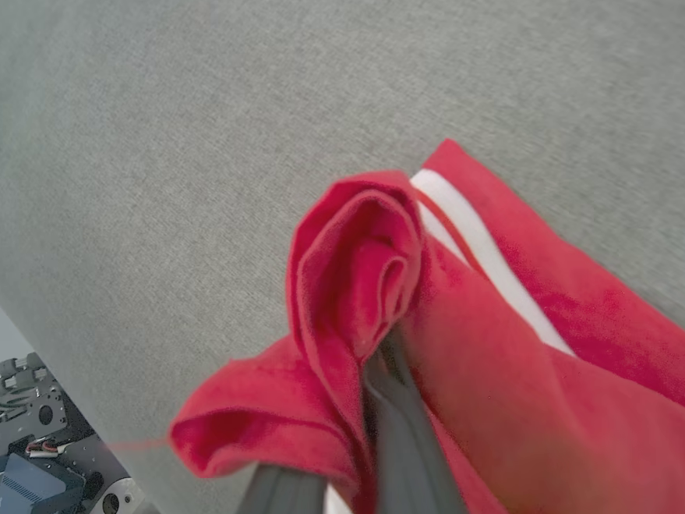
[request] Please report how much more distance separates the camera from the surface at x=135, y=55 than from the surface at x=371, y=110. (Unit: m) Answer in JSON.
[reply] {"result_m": 0.049}
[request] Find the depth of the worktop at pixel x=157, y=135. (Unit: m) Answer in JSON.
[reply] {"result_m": 0.223}
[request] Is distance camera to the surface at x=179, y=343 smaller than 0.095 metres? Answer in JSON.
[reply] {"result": false}
